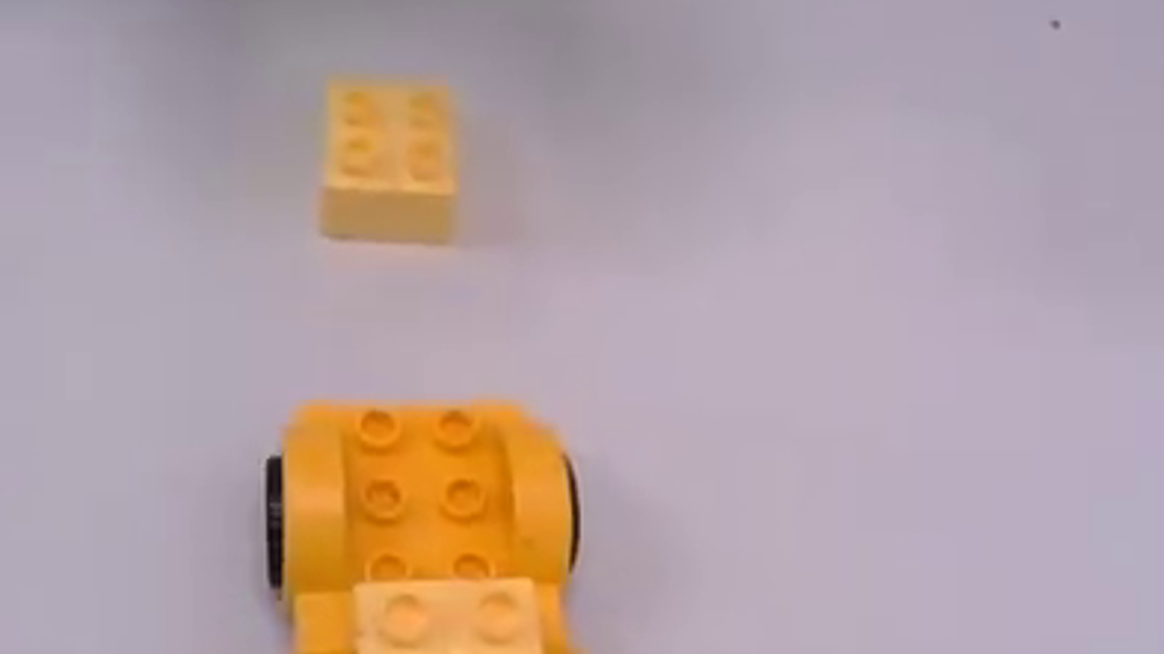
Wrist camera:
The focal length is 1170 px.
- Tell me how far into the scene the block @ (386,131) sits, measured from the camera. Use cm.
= 28
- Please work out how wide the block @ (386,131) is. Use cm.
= 3
